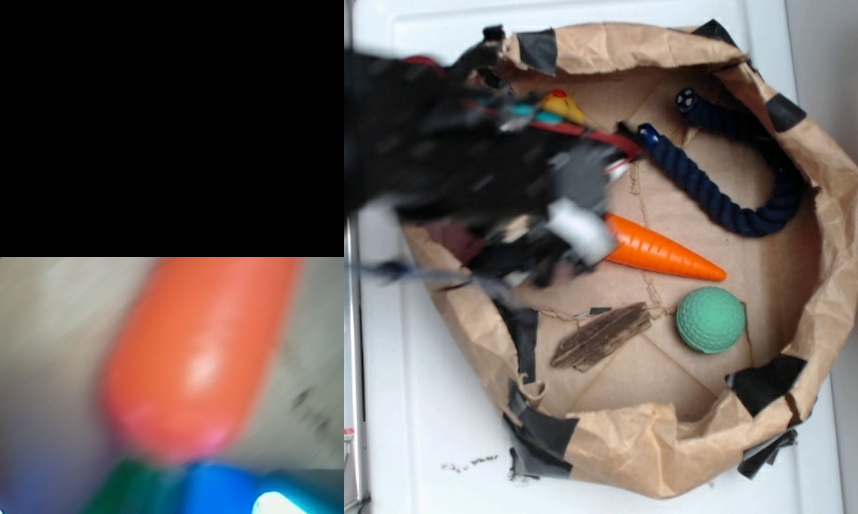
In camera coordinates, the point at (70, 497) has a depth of 83 millimetres.
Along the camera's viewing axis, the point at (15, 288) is 78 millimetres out.
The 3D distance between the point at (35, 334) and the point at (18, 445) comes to 30 millimetres.
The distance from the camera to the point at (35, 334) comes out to 80 millimetres.
